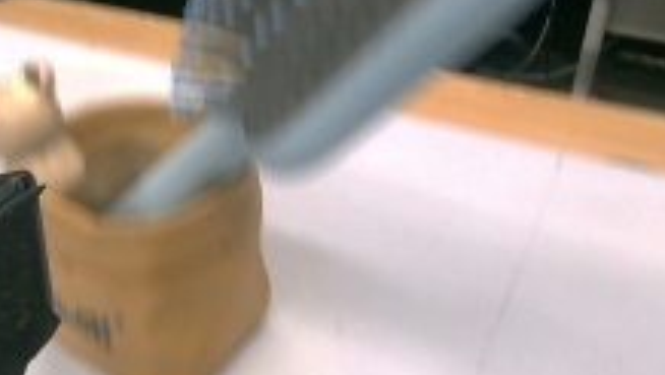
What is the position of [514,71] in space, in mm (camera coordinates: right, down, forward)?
(462, -297, 1699)

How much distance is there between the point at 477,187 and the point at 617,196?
0.211ft

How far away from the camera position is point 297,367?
233 millimetres

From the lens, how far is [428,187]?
0.321m

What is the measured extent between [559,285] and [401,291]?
0.207 ft

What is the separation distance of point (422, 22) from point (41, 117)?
125mm

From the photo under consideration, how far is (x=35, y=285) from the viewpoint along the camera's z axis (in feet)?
0.277

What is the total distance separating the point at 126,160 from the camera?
22.8 centimetres

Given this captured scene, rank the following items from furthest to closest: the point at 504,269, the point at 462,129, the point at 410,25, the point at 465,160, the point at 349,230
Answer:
the point at 462,129 → the point at 465,160 → the point at 349,230 → the point at 504,269 → the point at 410,25

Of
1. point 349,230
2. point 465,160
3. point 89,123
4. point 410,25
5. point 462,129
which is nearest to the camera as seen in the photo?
point 410,25

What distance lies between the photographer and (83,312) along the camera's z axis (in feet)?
0.668

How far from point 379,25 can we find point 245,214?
10.0 centimetres

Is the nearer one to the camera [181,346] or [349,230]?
[181,346]

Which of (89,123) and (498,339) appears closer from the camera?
(89,123)

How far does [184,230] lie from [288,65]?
7.0 cm

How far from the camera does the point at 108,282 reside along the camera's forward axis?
0.625ft

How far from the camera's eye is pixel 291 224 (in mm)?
299

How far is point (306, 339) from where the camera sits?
24.4 cm

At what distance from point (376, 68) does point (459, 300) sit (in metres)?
0.160

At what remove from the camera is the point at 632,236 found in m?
0.289

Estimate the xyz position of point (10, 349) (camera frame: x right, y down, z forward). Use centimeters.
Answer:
(-3.9, 2.0, 8.0)

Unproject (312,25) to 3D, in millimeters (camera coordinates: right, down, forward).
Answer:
(-4, -31, 127)

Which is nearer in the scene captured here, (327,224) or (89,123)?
(89,123)
